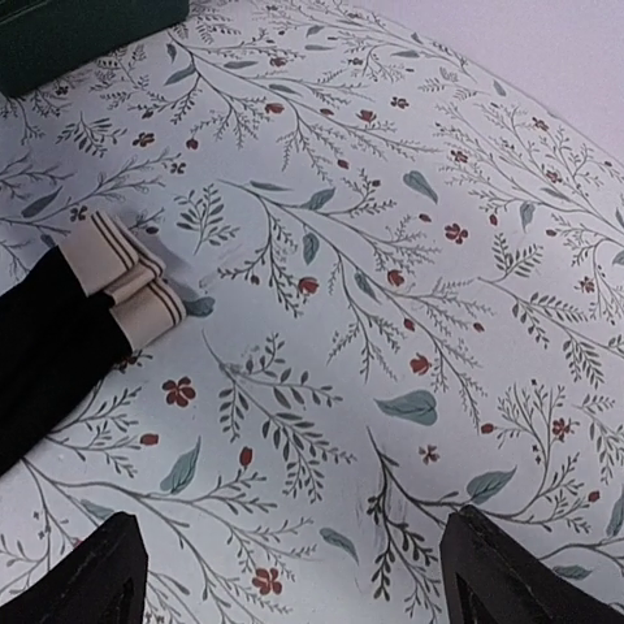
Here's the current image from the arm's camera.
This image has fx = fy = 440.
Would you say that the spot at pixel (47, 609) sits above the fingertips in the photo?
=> no
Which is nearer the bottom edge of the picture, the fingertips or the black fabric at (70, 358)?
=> the fingertips
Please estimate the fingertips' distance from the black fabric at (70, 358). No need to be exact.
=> about 0.16 metres
